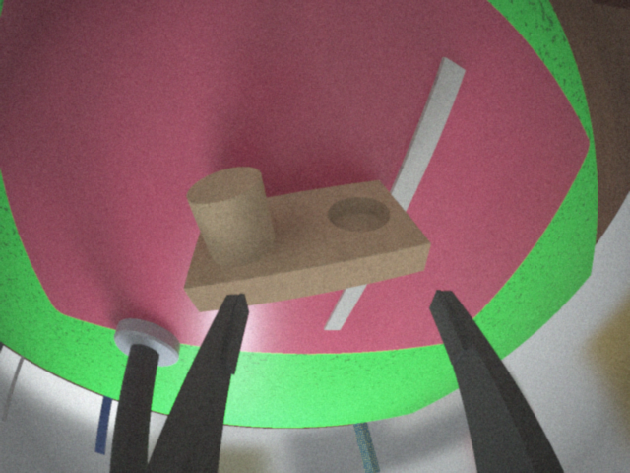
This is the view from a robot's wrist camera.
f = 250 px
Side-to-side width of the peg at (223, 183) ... 38mm
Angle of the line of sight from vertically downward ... 38°
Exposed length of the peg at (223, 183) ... 37mm
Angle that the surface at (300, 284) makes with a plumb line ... 90°
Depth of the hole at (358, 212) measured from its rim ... 13mm
